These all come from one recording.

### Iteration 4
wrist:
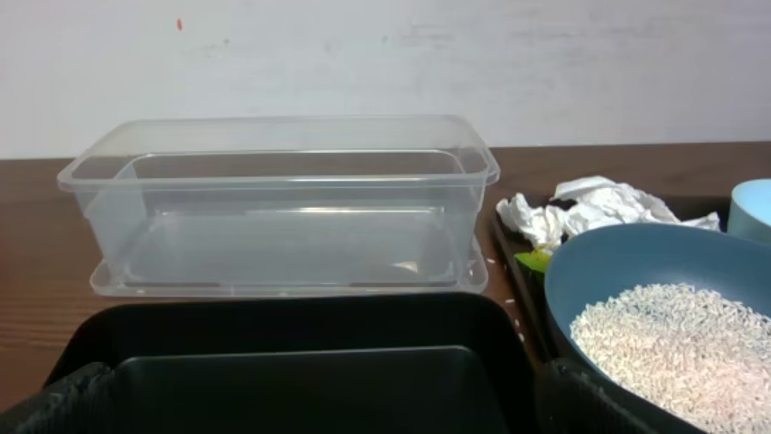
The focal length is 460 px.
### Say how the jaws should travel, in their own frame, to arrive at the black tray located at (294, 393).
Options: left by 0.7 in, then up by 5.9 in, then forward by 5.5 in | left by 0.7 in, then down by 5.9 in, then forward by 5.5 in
left by 0.7 in, then down by 5.9 in, then forward by 5.5 in

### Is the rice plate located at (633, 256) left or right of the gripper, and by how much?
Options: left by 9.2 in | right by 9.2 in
right by 9.2 in


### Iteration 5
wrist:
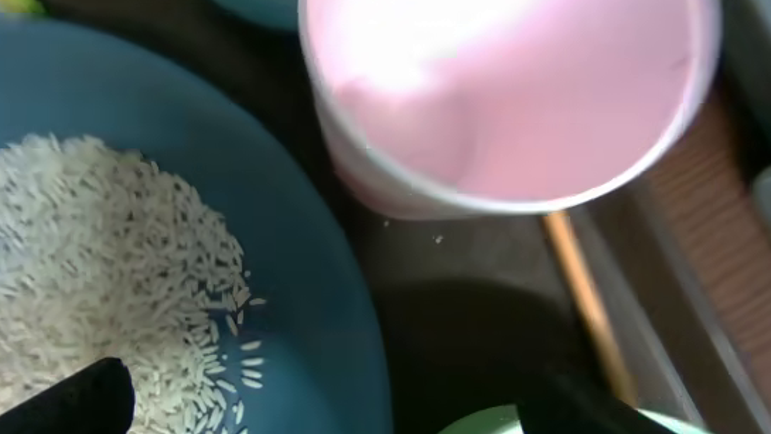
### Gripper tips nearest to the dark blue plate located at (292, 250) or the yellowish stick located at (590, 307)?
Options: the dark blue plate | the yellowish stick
the dark blue plate

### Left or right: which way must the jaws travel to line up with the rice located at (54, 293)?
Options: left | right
left


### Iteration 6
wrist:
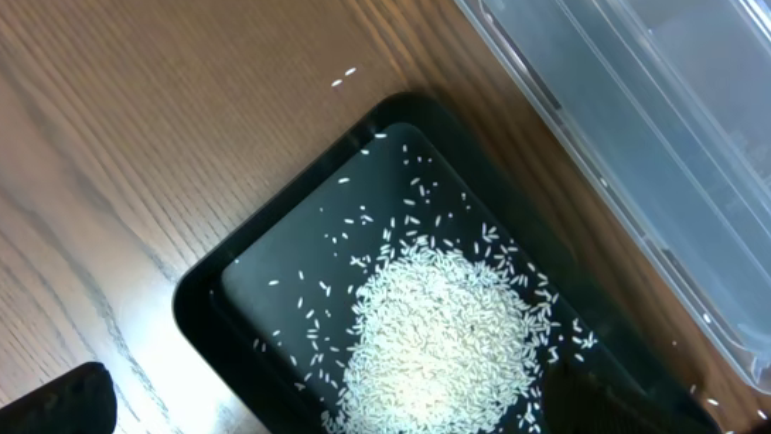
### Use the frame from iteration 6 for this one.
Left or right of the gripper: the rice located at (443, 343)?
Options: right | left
right

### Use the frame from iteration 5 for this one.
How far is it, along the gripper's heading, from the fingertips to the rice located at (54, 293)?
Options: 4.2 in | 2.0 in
2.0 in

